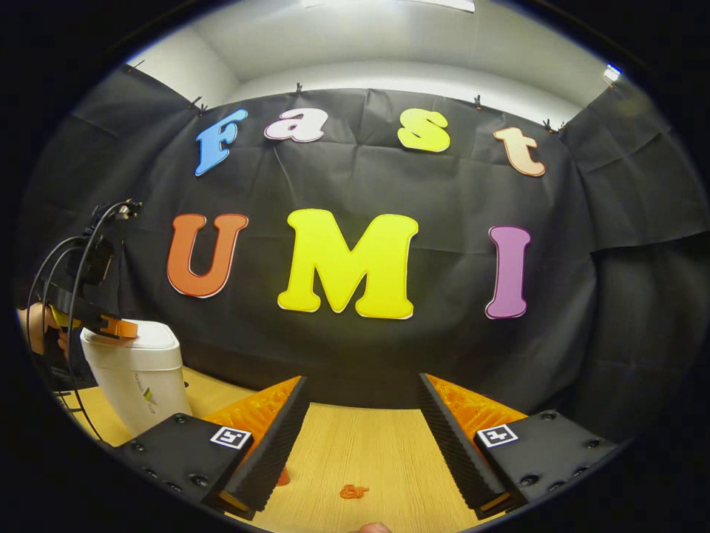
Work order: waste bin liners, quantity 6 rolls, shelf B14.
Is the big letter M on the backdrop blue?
No, it's yellow.
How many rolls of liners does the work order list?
The work order lists 6 rolls of liners.
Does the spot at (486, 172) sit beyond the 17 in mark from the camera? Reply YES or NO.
YES
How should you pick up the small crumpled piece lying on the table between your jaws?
Gently, with a light pinch.
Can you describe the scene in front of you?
You are facing a wooden table with a black cloth backdrop behind it, decorated with colourful letters. A white container stands on the left, near a hand and another device with cables. Your two jaws are open over the table, with a small orange-red piece lying between them.
